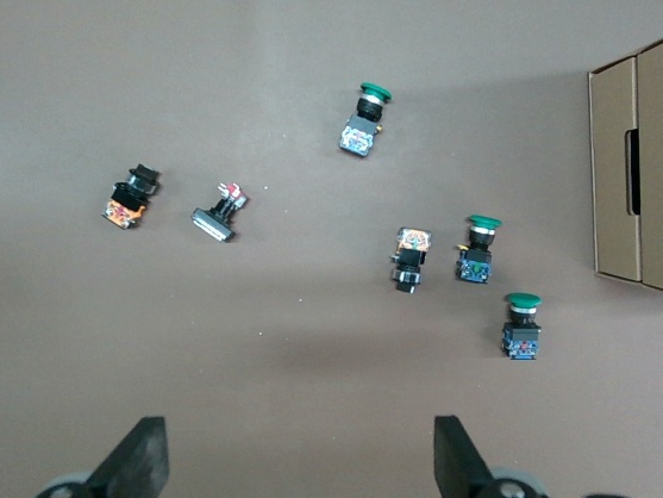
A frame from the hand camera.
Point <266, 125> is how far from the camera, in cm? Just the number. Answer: 55.5
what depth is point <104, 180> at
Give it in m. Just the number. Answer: 0.563
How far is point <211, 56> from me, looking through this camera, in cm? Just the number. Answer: 54.7
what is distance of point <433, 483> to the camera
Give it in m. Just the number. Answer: 0.600
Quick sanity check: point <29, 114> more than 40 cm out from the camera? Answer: yes
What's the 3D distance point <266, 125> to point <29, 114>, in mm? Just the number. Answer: 288
